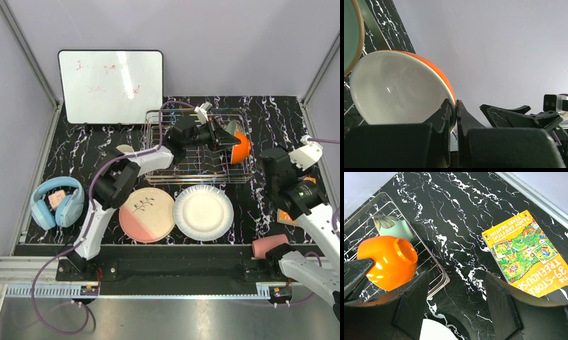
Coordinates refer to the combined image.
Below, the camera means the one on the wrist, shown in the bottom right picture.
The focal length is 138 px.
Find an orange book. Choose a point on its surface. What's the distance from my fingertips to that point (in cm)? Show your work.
Where the fingertips would meet: at (455, 275), depth: about 14.9 cm
Orange book: at (526, 252), depth: about 32.5 cm
Forward = object depth - fingertip depth = 32.5 - 14.9 = 17.6 cm
Right of the fingertips: about 16.6 cm
Down from the fingertips: about -3.1 cm
Total distance = sqrt(forward^2 + right^2 + down^2) = sqrt(17.6^2 + 16.6^2 + (-3.1)^2) = 24.4 cm
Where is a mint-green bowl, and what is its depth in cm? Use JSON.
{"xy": [391, 228], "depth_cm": 30.6}
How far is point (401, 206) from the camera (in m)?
0.488
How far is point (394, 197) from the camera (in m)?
0.507
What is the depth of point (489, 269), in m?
0.361
